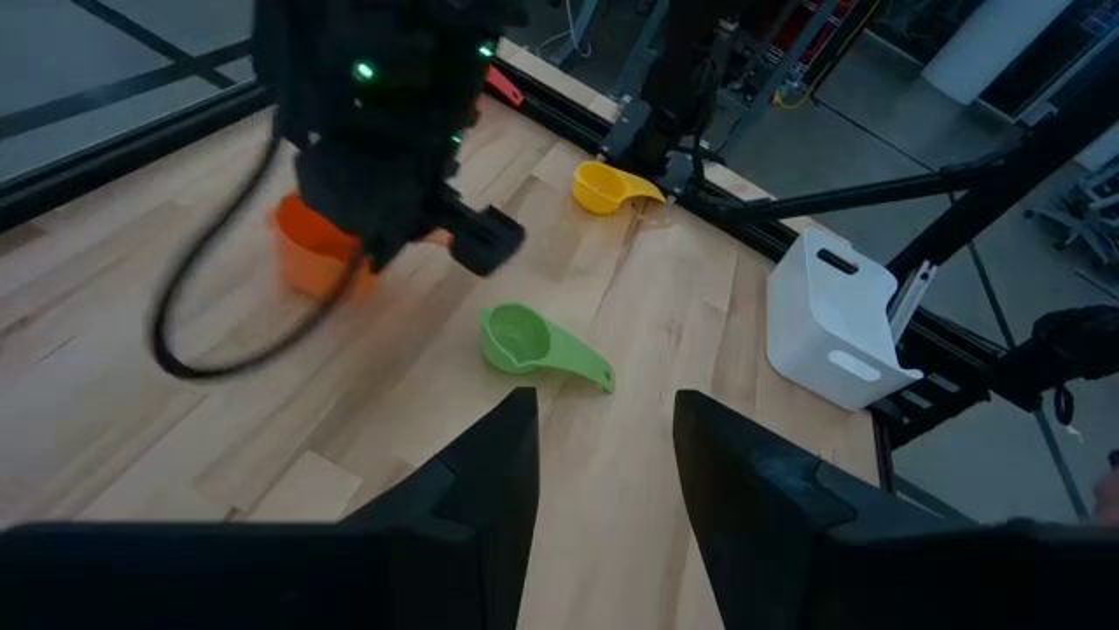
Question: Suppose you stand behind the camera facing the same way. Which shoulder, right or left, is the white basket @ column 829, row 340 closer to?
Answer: right

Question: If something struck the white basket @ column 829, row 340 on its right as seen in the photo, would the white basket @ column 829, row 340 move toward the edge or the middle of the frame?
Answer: the middle

